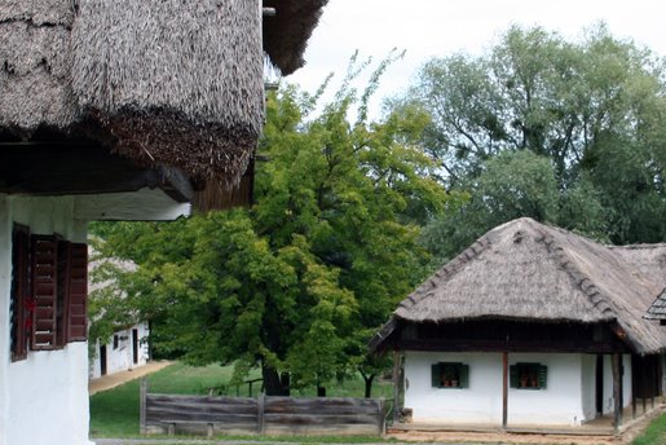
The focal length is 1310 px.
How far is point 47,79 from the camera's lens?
25.2 ft

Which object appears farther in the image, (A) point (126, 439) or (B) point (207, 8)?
(A) point (126, 439)

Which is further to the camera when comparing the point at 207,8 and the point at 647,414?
the point at 647,414

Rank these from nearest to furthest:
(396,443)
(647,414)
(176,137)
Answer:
1. (176,137)
2. (396,443)
3. (647,414)

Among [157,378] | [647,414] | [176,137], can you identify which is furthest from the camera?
[157,378]

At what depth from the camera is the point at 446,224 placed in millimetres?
46550

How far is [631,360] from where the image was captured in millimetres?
36677

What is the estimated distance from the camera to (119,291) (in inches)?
1282

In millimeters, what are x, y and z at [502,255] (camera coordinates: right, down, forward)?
(4088, 795, 31318)

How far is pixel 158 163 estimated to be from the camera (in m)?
7.98

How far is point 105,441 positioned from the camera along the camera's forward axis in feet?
96.5

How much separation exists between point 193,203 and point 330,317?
18010 millimetres

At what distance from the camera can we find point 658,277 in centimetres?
4098

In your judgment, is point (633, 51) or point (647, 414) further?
point (633, 51)

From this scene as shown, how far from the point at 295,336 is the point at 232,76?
23166 mm

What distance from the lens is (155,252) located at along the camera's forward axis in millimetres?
31608

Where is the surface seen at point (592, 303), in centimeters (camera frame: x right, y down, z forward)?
(594, 185, 2951)

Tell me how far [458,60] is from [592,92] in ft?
18.9

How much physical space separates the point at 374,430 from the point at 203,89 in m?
23.9

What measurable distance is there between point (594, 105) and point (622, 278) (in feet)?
51.4

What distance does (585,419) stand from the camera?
31.3 m

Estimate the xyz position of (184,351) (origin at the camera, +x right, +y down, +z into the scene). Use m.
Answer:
(-3.60, 3.13, 32.13)

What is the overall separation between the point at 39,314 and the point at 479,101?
42.3m
